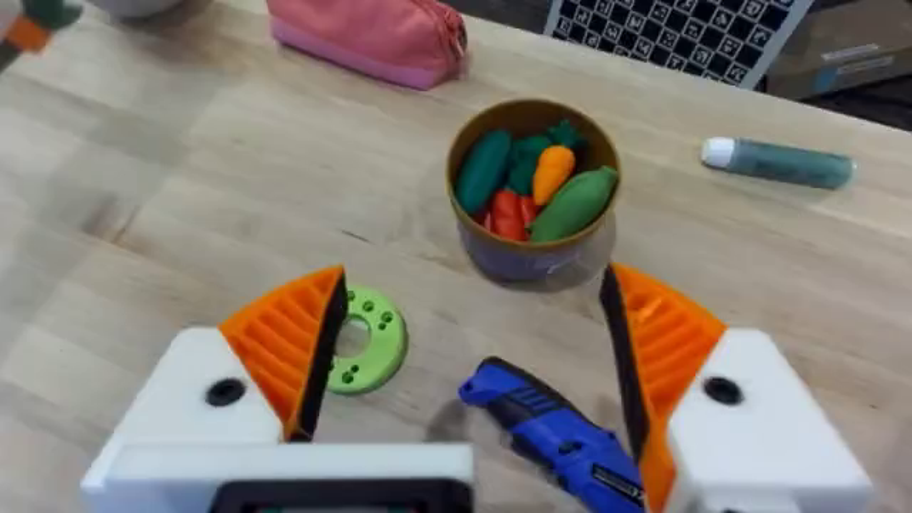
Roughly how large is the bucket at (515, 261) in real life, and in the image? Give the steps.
Real size ≈ 14.6 cm
Opposite edges: (510, 102), (560, 267)
Size in pixels = √((560 - 510)² + (267 - 102)²) = 172 px
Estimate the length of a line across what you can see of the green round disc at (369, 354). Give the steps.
Real size ≈ 8.2 cm
Opposite edges: (361, 392), (382, 295)
Size in pixels = √((382 - 361)² + (392 - 295)²) = 99 px
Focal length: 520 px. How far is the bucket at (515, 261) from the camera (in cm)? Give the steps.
Depth = focal length × real size / size in pixels = 520 × 14.6 / 172 = 44.1 cm
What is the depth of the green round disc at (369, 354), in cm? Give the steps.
Depth = focal length × real size / size in pixels = 520 × 8.2 / 99 = 43.1 cm
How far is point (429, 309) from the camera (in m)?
0.463
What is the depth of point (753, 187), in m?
0.517
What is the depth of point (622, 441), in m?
0.412
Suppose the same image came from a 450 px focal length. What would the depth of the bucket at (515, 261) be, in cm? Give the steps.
Depth = focal length × real size / size in pixels = 450 × 14.6 / 172 = 38.2 cm
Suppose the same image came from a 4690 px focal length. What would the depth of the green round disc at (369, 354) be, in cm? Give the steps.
Depth = focal length × real size / size in pixels = 4690 × 8.2 / 99 = 388.5 cm
